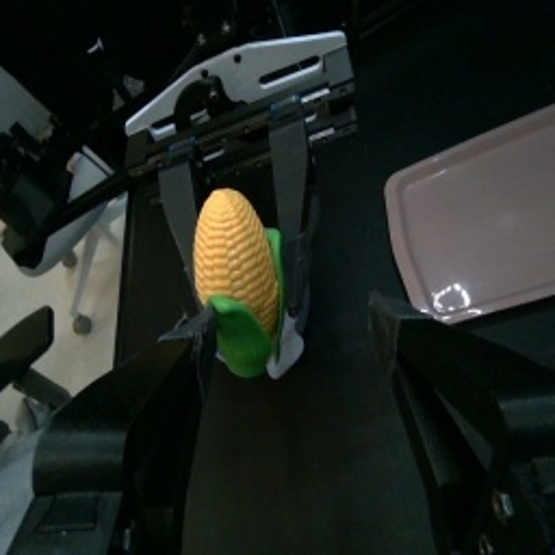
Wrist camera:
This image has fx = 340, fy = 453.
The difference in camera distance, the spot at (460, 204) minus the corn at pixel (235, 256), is 0.148m.
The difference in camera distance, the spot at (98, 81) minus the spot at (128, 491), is 0.501m.
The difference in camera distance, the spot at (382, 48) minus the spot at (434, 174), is 0.110m.
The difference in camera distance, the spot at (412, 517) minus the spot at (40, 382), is -0.451m.
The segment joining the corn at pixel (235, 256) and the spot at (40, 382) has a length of 0.719m.
